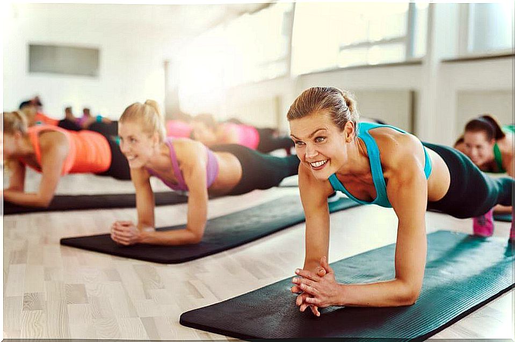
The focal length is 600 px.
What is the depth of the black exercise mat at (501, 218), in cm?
349.8
